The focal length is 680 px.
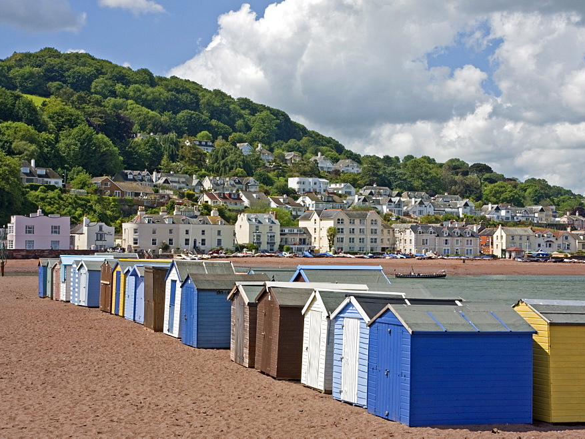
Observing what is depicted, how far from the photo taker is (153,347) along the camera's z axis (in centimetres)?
2108

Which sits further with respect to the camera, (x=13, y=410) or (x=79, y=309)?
(x=79, y=309)

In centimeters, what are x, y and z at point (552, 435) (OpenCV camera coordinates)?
(477, 397, 1239)

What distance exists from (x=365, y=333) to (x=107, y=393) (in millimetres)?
5895

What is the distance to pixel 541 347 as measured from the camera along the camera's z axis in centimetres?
1334

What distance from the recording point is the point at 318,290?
16131mm

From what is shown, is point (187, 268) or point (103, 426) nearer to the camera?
point (103, 426)

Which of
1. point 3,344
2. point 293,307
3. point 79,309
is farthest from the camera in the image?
point 79,309

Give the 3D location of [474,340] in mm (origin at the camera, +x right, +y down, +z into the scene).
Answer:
(3464, 2304, 12875)

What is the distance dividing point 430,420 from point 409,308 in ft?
7.02

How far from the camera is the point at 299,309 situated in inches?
656

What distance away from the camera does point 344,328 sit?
14.8 m

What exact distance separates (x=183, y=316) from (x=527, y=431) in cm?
1248

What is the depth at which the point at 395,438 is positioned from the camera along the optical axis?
11.8 meters

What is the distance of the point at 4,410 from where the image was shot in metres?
13.6

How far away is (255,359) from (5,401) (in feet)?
20.2

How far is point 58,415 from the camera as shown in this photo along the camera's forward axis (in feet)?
43.6

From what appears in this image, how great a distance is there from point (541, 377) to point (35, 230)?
237 feet

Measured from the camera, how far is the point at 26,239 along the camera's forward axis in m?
76.5

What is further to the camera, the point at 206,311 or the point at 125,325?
the point at 125,325

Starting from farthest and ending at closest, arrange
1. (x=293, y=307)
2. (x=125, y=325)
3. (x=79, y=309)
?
(x=79, y=309)
(x=125, y=325)
(x=293, y=307)

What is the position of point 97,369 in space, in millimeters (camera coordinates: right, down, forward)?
(-5037, 3862, 17657)

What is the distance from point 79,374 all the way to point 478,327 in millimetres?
9848
